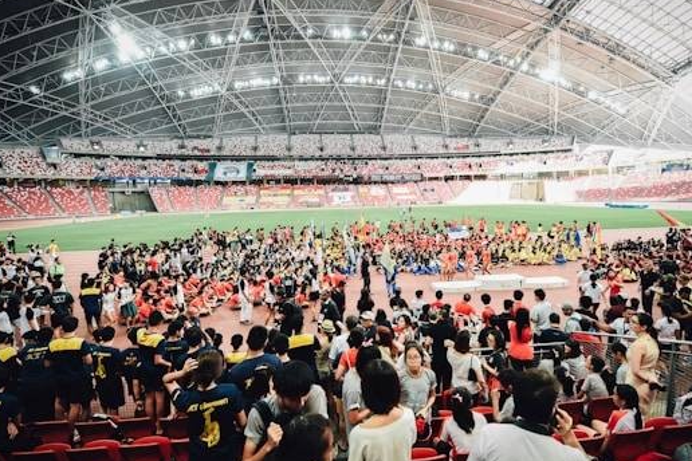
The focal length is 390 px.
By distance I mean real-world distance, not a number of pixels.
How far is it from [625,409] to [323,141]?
212 ft

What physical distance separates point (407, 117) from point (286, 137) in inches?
792

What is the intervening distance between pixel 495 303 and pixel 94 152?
6108 centimetres

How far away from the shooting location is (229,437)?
11.0 ft

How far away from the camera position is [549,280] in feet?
48.2

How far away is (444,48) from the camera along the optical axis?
129 feet

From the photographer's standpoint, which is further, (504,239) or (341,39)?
(341,39)

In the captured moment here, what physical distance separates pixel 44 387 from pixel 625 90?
51.1 m

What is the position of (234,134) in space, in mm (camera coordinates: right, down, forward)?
(-17301, -15102, 61805)

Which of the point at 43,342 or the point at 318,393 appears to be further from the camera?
the point at 43,342

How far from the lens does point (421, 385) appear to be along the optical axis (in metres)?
4.03

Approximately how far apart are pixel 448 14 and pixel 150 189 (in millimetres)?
49418

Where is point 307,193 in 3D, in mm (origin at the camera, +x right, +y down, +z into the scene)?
(-6151, -6244, 65279)

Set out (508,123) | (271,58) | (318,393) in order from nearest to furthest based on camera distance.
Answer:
(318,393), (271,58), (508,123)

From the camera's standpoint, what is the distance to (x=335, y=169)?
68233 mm

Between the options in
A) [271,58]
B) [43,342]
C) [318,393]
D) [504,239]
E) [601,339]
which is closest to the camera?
[318,393]

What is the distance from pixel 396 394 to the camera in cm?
226

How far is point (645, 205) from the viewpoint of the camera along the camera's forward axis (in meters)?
43.1

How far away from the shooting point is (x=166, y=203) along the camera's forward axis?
61282 mm

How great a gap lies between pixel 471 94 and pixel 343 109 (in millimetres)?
18136

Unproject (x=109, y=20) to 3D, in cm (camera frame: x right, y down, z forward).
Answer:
(-1854, -1661, 3172)

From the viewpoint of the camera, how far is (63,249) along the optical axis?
27.6 m

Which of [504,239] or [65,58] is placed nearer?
[504,239]
